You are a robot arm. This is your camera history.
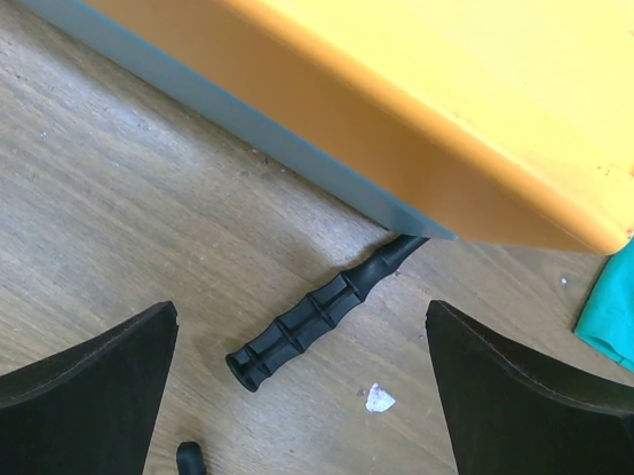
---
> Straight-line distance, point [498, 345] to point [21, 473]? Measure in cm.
From point [498, 345] to point [21, 473] it is 9.5cm.
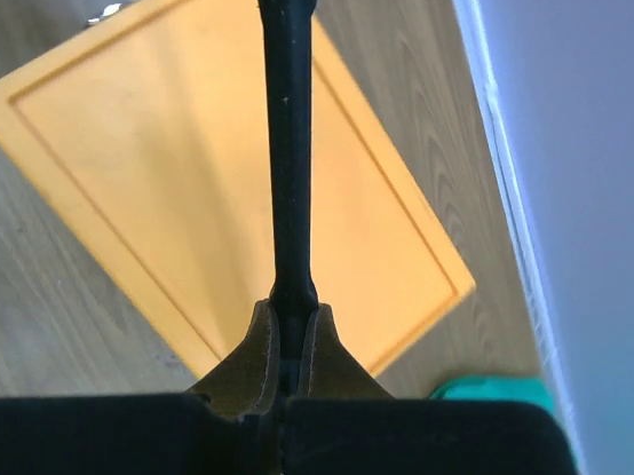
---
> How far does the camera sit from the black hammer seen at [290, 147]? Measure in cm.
The distance from the camera to the black hammer seen at [290, 147] is 10.9cm.
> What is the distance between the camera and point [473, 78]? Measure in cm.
In camera coordinates, point [473, 78] has a depth of 44.7cm.
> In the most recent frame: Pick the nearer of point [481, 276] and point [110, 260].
Of point [481, 276] and point [110, 260], the lower depth value goes to point [110, 260].
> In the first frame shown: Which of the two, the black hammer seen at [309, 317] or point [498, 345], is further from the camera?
Of the two, the black hammer seen at [309, 317] and point [498, 345], the farther is the black hammer seen at [309, 317].
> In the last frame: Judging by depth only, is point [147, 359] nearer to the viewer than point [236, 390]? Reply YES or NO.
NO
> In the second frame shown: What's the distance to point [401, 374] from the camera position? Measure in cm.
The distance between the lens and point [401, 374] is 43.5cm.
